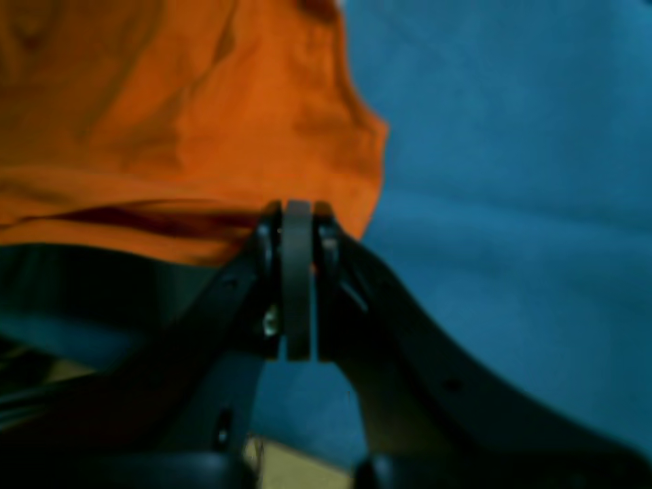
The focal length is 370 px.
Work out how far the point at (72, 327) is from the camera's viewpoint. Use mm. 267
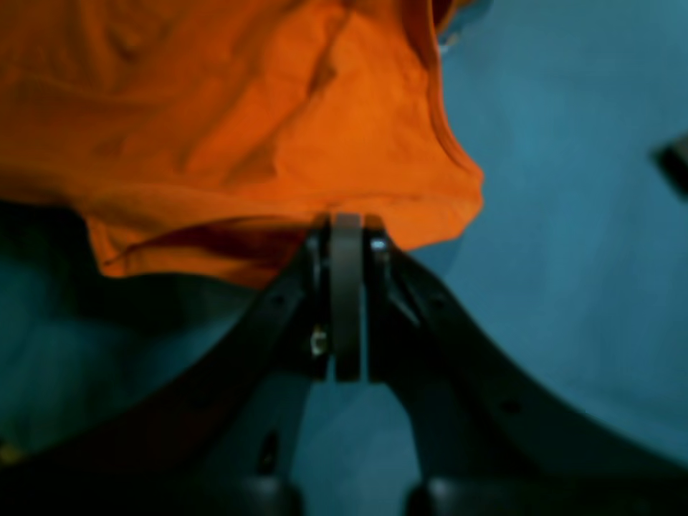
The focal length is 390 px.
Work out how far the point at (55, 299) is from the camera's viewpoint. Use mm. 300
